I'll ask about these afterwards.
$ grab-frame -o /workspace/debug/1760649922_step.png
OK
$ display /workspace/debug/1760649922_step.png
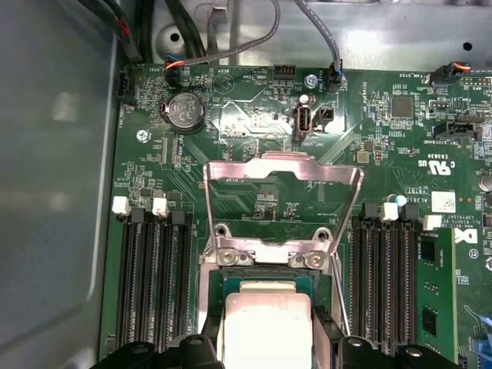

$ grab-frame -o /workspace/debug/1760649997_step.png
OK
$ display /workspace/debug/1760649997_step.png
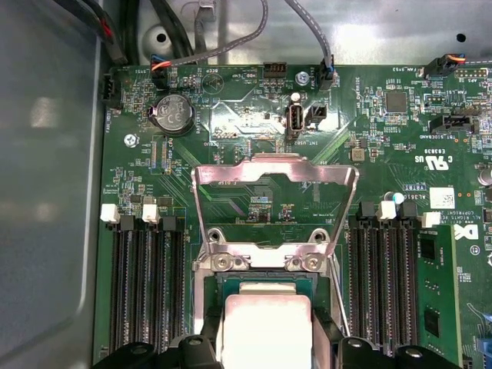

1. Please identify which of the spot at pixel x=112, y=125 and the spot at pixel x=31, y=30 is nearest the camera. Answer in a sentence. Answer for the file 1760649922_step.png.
It looks like the spot at pixel x=31, y=30 is nearer.
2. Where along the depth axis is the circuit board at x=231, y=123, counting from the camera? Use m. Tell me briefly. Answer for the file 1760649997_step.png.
Approximately 0.168 meters.
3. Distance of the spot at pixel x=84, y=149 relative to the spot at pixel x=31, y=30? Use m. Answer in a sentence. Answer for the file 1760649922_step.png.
It's about 0.055 meters.
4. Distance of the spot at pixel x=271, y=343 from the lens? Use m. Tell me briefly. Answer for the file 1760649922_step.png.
0.131 meters or so.
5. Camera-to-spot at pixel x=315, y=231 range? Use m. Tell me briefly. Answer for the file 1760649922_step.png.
0.166 meters from the camera.
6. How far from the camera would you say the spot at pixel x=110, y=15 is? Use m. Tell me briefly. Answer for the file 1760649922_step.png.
About 0.143 meters.
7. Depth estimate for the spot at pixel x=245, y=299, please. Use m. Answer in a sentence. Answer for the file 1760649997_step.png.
The spot at pixel x=245, y=299 sits about 0.147 meters away.
